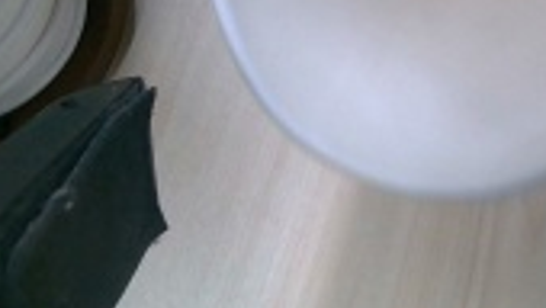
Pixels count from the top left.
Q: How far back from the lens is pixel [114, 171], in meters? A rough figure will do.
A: 0.08 meters
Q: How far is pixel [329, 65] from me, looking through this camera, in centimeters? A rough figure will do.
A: 12 centimeters
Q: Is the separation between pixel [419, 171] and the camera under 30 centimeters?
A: Yes
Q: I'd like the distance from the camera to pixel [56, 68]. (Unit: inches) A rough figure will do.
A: 8 inches
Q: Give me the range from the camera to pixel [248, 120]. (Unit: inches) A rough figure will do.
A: 9 inches
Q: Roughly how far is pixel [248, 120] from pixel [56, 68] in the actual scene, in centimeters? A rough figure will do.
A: 6 centimeters
